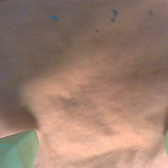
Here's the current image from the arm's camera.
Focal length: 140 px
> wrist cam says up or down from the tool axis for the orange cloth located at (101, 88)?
up
